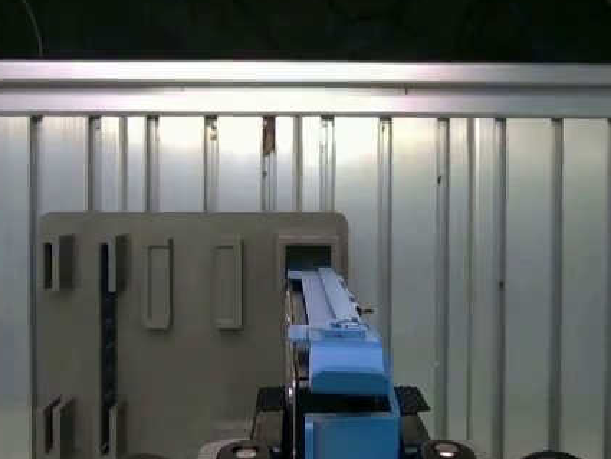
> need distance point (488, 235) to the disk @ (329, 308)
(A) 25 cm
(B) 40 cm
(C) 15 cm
(A) 25 cm
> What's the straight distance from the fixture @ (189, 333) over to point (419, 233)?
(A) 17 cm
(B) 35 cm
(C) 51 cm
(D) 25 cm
(A) 17 cm
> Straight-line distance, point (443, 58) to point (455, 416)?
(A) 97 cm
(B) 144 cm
(A) 97 cm
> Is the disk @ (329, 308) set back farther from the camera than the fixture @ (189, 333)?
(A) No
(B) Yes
(A) No
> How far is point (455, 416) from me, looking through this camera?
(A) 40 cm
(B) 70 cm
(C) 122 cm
(A) 40 cm
